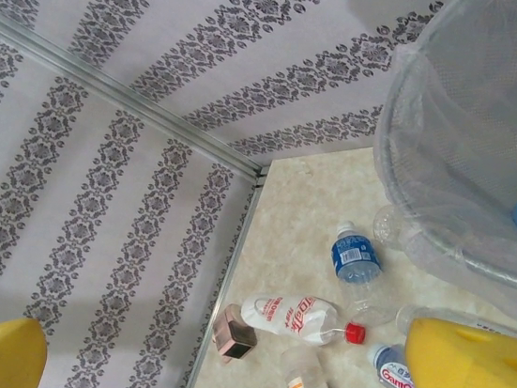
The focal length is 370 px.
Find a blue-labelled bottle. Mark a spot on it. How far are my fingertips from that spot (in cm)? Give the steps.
Where the fingertips would meet: pixel (226, 337), depth ≈ 9.3 cm
Blue-labelled bottle: pixel (361, 278), depth ≈ 51.5 cm
Ahead = object depth - fingertip depth = 51.5 - 9.3 = 42.2 cm
Right of the fingertips ≈ 19.3 cm
Down from the fingertips ≈ 7.8 cm
Straight-line distance = √(ahead² + right² + down²) = √(42.2² + 19.3² + 7.8²) = 47.1 cm
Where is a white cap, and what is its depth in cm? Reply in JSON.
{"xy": [376, 349], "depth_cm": 47.1}
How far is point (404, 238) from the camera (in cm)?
23.8
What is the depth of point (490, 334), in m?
0.08
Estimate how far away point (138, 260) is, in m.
0.84
